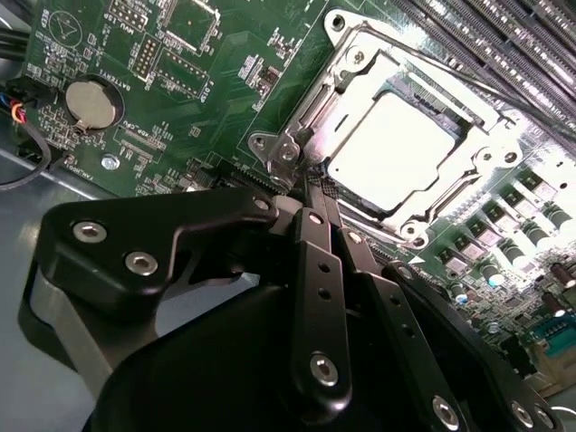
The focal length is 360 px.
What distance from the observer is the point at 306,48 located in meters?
0.135

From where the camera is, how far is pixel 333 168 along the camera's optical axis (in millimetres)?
153

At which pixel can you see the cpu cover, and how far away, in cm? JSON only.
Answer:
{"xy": [360, 66], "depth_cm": 13.1}

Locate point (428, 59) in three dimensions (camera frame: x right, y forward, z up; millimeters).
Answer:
(53, 133, 59)

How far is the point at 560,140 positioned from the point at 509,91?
0.034 metres

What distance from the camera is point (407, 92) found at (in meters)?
0.139

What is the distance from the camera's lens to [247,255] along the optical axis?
0.108m

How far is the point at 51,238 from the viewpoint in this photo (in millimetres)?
67

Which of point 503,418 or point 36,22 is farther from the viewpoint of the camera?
point 36,22

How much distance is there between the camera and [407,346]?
7.7 cm

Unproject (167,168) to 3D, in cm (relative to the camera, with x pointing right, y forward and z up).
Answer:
(-5.6, 16.5, 2.2)

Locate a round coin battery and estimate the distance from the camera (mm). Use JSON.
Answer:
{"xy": [93, 104], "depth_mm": 143}

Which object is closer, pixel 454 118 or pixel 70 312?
pixel 70 312

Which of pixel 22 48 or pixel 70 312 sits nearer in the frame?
pixel 70 312

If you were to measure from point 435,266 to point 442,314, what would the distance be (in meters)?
0.095

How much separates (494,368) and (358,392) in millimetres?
40

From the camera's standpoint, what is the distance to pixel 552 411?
8.1cm

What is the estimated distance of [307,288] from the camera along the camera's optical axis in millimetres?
82

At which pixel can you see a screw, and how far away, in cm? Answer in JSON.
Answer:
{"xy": [288, 155], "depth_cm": 15.3}

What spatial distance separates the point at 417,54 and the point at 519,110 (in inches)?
2.00
